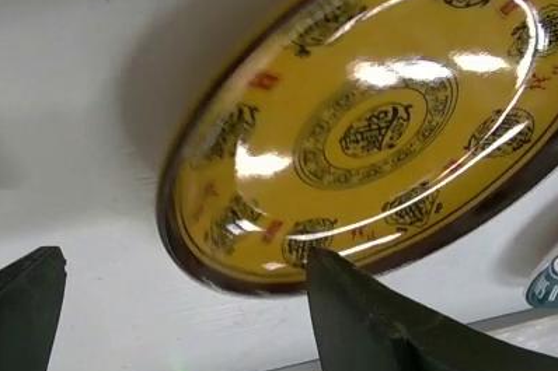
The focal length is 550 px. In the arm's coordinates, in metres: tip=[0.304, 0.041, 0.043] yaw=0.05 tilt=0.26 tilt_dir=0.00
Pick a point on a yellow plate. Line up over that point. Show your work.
Yellow plate: pixel (396, 121)
Spot straight below the gripper: (168, 212)
Error right in the picture ~ 0.075 m
Error up in the picture ~ 0.010 m
Picture right, in the arm's axes = (cos(yaw), sin(yaw)) = (cos(0.05), sin(0.05)) = (0.999, 0.050)
Picture up, in the arm's axes = (-sin(yaw), cos(yaw)) = (-0.050, 0.999)
Move = error right * picture right + error up * picture up = 0.075 * (0.999, 0.050) + 0.010 * (-0.050, 0.999) = (0.074, 0.014) m
Goal = tip + move = (0.304, 0.041) + (0.074, 0.014) = (0.378, 0.055) m
Distance to move = sqrt(0.074**2 + 0.014**2) = 0.075 m
Already lined up (within 0.02 m)? 0.075 >= 0.02, so no
